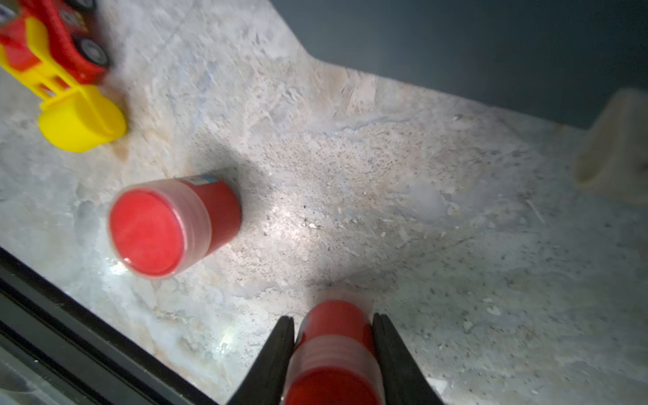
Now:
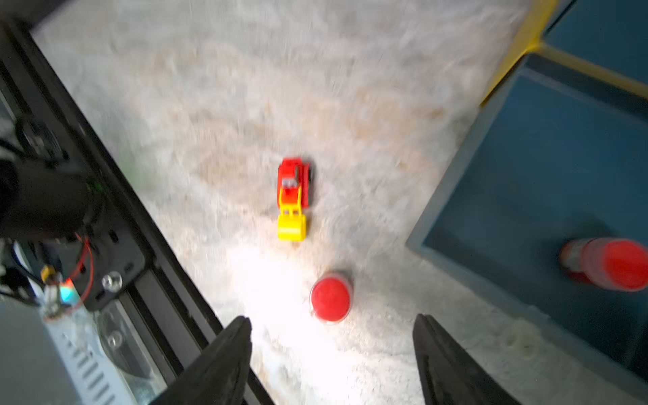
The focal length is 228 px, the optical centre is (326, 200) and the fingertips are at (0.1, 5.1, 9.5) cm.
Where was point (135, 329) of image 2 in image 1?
out of view
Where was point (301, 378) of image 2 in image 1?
[210, 346]
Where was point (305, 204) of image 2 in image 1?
[78, 62]
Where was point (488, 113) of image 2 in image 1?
out of view
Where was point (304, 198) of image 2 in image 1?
[64, 48]
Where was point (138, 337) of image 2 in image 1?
out of view
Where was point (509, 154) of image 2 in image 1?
out of view
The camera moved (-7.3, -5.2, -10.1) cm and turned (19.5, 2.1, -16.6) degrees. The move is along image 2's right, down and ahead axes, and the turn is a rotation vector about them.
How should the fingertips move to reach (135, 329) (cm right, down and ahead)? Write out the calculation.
In image 1: out of view, so can't triangulate
Depth ≈ 21.7 cm
Right of the camera ≈ -18.3 cm
Down from the camera ≈ 11.6 cm
From the fingertips = (right, down, depth) - fingertips = (-18.3, 11.6, 21.7) - (0.1, 5.1, 9.5) = (-18.4, 6.5, 12.2) cm
Between the fingers? no
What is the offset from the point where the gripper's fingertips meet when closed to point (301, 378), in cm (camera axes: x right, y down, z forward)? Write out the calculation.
In image 1: (210, 346)
Lens distortion: small
With the camera's turn undone = (210, 346) rotated by (-19.5, -2.1, 16.6) degrees = (94, 434)
Shift in x = 94 - 301 = -207 px
Pixels from centre = 94 - 326 = -232 px
Depth = (focal length * move right - pixels from centre * move ahead) / shift = (228 * (-7.3) - (-232) * (-10.1)) / (-207) = (-1664.4 - 2343.2) / (-207) = -4007.6 / (-207) = 19.4 cm
Right of the camera ≈ -2.1 cm
Down from the camera ≈ 14.2 cm
From the fingertips = (right, down, depth) - fingertips = (-2.1, 14.2, 19.4) - (0.1, 5.1, 9.5) = (-2.2, 9.1, 9.9) cm
Between the fingers? no
